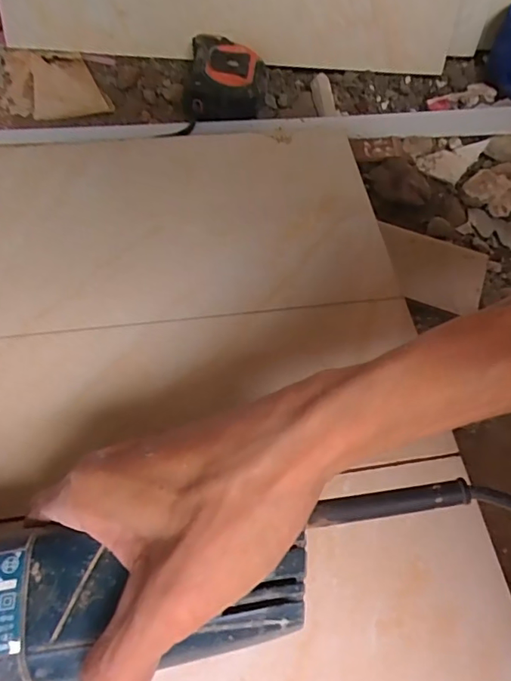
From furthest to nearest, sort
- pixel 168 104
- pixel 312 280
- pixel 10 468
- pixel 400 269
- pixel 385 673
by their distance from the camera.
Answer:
pixel 168 104 > pixel 400 269 > pixel 312 280 > pixel 10 468 > pixel 385 673

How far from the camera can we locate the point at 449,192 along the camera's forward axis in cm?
50.8

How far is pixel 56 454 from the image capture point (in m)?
0.283

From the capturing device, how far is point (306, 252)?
368 millimetres

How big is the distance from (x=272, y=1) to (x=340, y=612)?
583mm

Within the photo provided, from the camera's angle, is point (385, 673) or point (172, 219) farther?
point (172, 219)

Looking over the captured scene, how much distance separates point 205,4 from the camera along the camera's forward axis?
20.69 inches

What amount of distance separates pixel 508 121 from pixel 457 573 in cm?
51.5

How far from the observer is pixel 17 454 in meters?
0.281

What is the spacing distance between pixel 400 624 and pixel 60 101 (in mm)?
549

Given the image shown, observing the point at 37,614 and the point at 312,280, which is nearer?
the point at 37,614

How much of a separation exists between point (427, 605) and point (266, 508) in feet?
0.493

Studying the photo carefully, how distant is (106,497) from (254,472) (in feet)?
0.202

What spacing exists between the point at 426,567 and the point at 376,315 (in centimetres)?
16.3

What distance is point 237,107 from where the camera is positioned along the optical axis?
0.496m

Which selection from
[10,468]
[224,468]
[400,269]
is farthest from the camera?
[400,269]

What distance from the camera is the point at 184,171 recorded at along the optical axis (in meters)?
0.398

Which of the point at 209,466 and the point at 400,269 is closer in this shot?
the point at 209,466

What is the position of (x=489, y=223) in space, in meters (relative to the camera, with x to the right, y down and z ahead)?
(0.242, -0.121, 0.497)

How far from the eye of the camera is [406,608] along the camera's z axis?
25.7 centimetres

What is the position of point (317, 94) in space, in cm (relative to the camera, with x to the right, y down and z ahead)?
(7.0, -28.2, 55.0)

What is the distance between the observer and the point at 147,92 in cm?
52.1

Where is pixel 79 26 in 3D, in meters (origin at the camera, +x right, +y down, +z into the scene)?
(-0.184, -0.330, 0.505)
